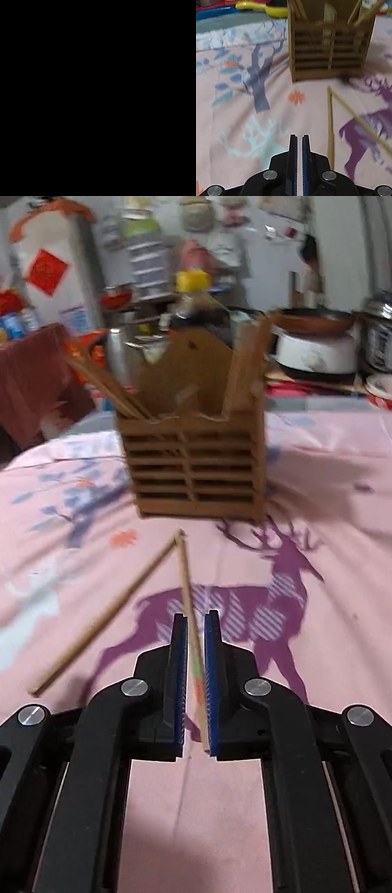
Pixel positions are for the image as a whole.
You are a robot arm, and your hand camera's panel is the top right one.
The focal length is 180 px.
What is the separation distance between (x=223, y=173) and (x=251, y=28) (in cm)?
43.3

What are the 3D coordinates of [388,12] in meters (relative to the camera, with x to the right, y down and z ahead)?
(0.414, -0.381, 0.639)

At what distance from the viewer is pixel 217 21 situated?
63.0 centimetres

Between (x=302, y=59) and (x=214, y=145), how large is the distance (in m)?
0.202

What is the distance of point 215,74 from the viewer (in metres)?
0.342

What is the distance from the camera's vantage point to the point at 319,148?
233 mm

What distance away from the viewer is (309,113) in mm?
276

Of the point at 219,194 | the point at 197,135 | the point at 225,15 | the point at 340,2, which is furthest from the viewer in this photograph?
the point at 225,15

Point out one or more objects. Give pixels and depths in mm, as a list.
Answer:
- slatted wooden holder (330, 49): 295 mm
- plain chopstick (330, 124): 260 mm
- printed chopstick (373, 133): 246 mm

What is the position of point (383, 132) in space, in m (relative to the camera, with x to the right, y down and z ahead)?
(0.139, 0.055, 0.246)

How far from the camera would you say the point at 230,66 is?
0.362 meters

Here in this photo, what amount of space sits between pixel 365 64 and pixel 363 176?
10.05 inches

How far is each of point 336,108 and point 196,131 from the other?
0.228 meters

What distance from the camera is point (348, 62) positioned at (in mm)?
316

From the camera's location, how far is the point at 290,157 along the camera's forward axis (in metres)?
0.095

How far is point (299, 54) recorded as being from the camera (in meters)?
0.296

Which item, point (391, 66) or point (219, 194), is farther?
point (391, 66)

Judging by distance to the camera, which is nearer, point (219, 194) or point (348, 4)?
point (219, 194)
